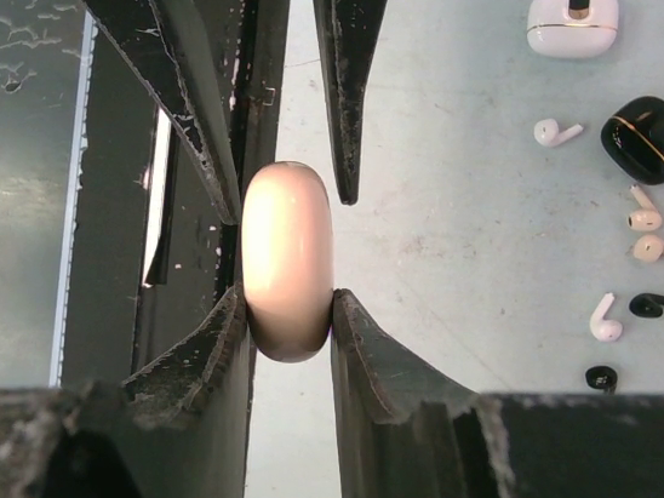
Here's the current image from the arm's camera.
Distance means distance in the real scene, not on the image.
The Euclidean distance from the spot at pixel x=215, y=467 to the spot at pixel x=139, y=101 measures 14.3 inches.
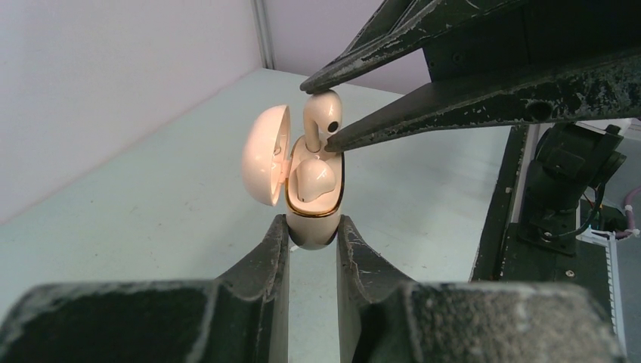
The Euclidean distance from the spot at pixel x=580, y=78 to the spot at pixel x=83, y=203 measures 27.4 inches.
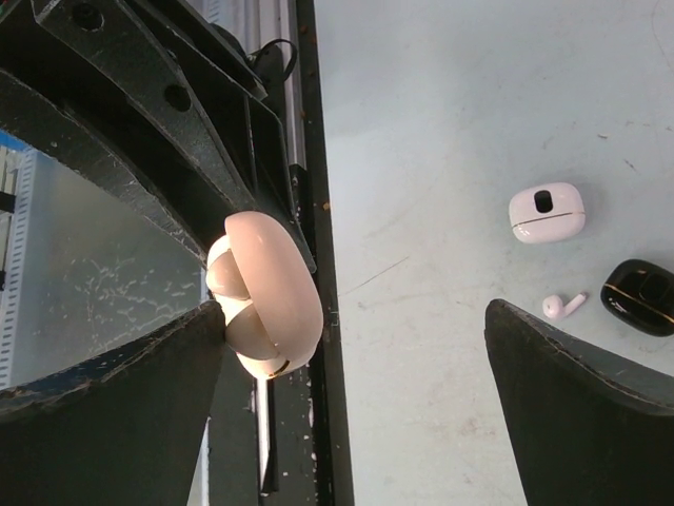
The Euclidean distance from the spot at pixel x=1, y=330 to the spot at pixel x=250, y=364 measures 26.7 inches.
